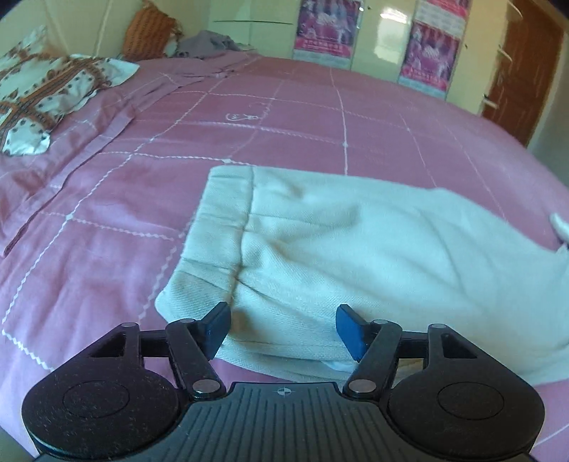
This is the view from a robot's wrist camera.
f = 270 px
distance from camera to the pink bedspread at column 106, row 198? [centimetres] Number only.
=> 23.9
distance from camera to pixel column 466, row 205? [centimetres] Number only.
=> 29.7
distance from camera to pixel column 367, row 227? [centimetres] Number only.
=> 23.7
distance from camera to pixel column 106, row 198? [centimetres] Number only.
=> 24.0
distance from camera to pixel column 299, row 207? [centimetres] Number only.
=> 22.3
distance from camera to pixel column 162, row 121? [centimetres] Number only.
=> 40.3
